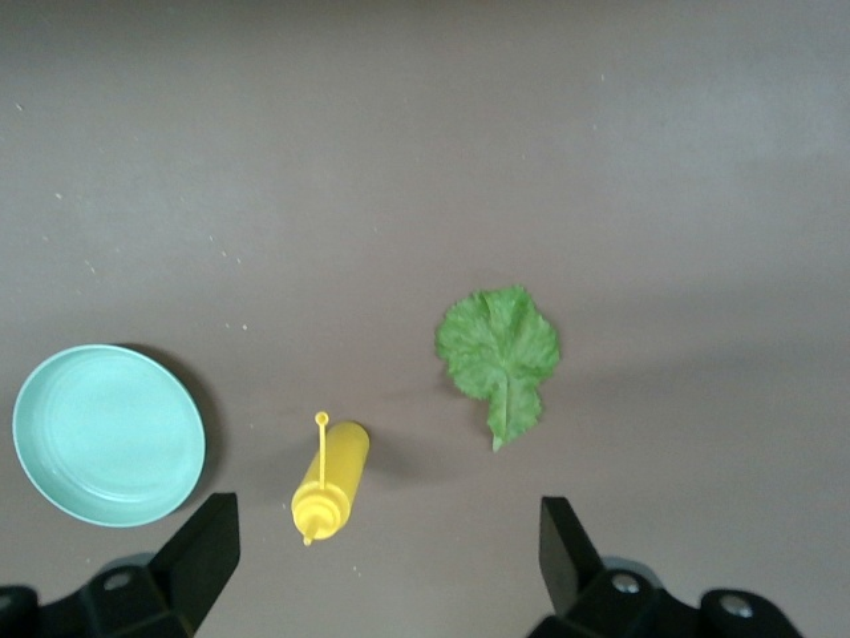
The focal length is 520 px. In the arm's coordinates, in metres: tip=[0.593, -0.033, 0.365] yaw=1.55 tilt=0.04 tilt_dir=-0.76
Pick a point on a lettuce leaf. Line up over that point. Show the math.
Lettuce leaf: at (500, 351)
Where the gripper would land: (423, 327)
Gap right in the picture ≈ 0.076 m
Gap up in the picture ≈ -0.022 m
Picture right, in the arm's axes = (cos(yaw), sin(yaw)) = (cos(1.55), sin(1.55)) = (0.021, 1.000)
Picture up, in the arm's axes = (-sin(yaw), cos(yaw)) = (-1.000, 0.021)
Move = gap right × picture right + gap up × picture up = 0.076 × (0.021, 1.000) + (-0.022) × (-1.000, 0.021) = (0.024, 0.076) m
Goal = tip + move = (0.593, -0.033) + (0.024, 0.076) = (0.617, 0.043) m
Distance to move = √(0.024² + 0.076²) = 0.080 m
Lined up already (within 0.02 m)? 0.080 ≥ 0.02, so no
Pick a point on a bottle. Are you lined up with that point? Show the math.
Bottle: at (331, 481)
Where the gripper would land: (423, 327)
Gap right in the picture ≈ -0.073 m
Gap up in the picture ≈ -0.105 m
Picture right, in the arm's axes = (cos(yaw), sin(yaw)) = (cos(1.55), sin(1.55)) = (0.021, 1.000)
Picture up, in the arm's axes = (-sin(yaw), cos(yaw)) = (-1.000, 0.021)
Move = gap right × picture right + gap up × picture up = -0.073 × (0.021, 1.000) + (-0.105) × (-1.000, 0.021) = (0.103, -0.075) m
Goal = tip + move = (0.593, -0.033) + (0.103, -0.075) = (0.696, -0.108) m
Distance to move = √(0.103² + (-0.075)²) = 0.127 m
Lined up (within 0.02 m)? 0.127 ≥ 0.02, so no
